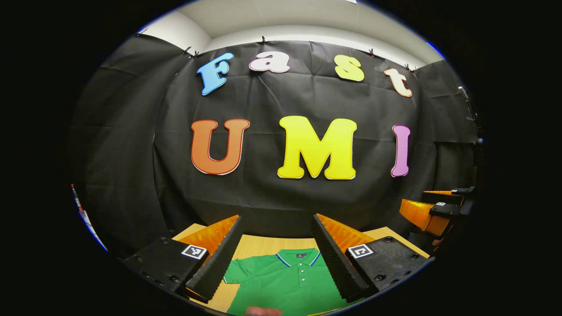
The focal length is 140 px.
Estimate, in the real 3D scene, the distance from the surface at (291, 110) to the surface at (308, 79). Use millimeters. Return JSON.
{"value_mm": 232}
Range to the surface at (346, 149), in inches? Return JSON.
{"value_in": 21.5}
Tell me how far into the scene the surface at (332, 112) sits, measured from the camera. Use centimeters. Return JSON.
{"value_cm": 57.3}
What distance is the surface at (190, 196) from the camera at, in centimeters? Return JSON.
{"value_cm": 59.1}
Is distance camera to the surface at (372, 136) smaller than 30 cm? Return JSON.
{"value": false}
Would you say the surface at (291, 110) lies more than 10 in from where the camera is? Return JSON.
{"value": true}
